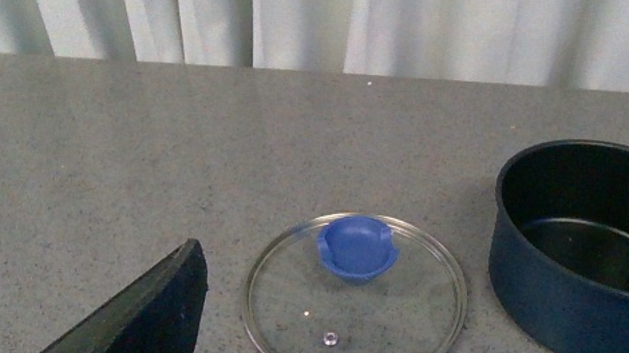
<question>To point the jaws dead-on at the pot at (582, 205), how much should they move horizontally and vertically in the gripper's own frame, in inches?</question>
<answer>7.2 right; 8.1 down</answer>
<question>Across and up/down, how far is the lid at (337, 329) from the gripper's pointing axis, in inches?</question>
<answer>1.1 left; 9.1 down</answer>
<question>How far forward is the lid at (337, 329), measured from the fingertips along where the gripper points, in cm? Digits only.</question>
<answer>18.8</answer>
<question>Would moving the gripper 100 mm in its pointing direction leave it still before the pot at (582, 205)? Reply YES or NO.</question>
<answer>YES.</answer>
